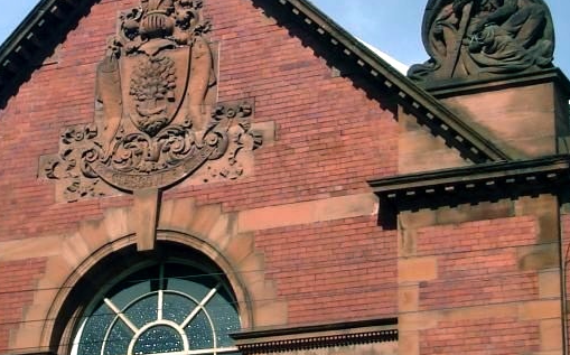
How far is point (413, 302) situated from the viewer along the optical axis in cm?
2604

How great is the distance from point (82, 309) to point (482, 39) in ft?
23.4

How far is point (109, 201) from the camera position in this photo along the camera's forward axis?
28.8 metres

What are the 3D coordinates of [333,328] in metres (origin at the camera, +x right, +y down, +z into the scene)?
(0.66, 2.06, 26.41)

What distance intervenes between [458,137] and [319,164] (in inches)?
84.0

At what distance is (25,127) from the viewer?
30.0 m

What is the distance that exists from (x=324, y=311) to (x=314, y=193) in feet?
6.03

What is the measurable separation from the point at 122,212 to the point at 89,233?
60 cm

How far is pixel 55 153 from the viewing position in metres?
29.5

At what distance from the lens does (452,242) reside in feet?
86.1

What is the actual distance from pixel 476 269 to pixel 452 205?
1.05 m

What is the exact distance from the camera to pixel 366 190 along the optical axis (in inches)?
1072

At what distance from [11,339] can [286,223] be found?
4.50 metres

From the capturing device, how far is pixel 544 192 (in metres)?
26.0

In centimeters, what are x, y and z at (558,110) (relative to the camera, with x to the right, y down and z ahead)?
(377, -93, 2672)

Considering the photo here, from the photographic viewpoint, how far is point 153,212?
28.4m

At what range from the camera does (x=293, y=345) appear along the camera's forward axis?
26644 millimetres

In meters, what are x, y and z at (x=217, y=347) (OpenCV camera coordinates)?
(-0.97, 2.45, 27.82)
